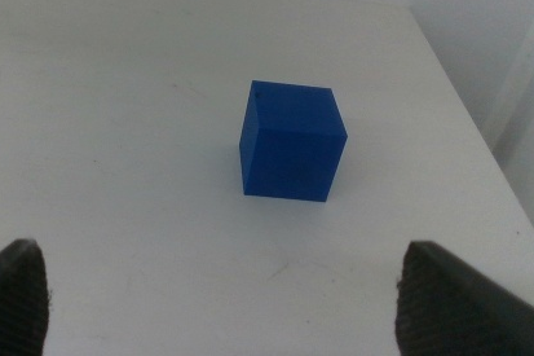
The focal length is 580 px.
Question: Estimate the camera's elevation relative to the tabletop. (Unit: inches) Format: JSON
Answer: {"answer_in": 9.5}

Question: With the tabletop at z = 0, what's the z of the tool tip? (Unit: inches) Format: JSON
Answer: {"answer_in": 5.9}

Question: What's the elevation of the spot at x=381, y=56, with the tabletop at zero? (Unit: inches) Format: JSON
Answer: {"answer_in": 0.0}

